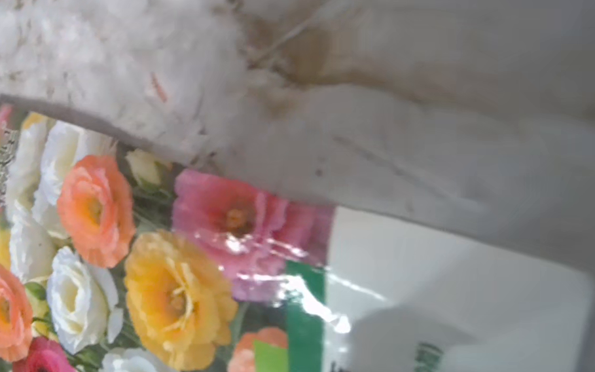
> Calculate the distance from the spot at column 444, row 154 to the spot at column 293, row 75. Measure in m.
0.034 m
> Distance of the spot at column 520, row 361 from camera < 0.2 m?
Yes
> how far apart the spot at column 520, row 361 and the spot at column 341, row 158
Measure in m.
0.048 m
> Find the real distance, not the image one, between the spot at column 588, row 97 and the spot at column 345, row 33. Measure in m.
0.041 m
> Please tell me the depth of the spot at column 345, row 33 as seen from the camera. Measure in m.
0.098 m
